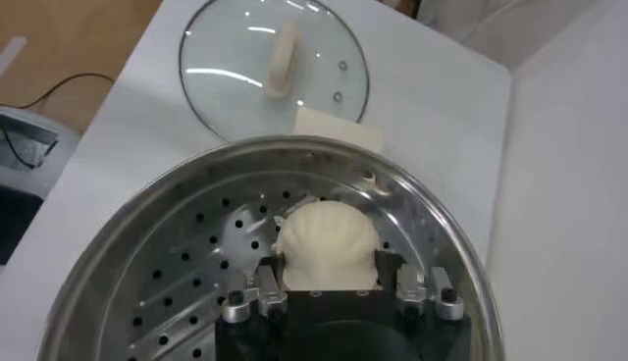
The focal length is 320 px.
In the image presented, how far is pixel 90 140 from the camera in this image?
408 millimetres

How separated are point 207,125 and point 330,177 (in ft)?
0.78

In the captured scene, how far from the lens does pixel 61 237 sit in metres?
0.37

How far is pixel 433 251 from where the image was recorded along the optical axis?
276 millimetres

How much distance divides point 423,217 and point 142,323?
0.23 metres

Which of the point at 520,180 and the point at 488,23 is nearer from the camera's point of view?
the point at 520,180

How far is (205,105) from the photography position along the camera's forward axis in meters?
0.45

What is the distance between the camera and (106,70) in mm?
1173

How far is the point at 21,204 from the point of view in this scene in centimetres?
76.6

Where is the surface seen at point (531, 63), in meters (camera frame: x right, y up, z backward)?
(0.390, 0.223, -0.580)

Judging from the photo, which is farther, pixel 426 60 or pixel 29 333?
pixel 426 60

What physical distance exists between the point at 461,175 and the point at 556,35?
297mm

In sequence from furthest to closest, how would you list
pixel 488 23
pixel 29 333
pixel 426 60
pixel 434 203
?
pixel 488 23
pixel 426 60
pixel 29 333
pixel 434 203

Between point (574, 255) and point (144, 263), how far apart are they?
1.563ft

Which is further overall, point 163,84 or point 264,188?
point 163,84

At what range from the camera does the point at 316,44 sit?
0.52m

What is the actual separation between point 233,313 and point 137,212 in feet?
0.36

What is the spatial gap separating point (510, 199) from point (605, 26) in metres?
0.28

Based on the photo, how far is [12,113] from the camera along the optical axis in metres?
0.82

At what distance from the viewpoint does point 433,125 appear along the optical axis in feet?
1.75

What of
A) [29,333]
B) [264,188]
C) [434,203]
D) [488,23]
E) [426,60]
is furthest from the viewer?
[488,23]

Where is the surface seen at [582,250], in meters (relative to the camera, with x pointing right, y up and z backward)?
(0.324, -0.078, -0.390)

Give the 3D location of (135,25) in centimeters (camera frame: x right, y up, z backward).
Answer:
(-69.7, 62.3, -123.5)
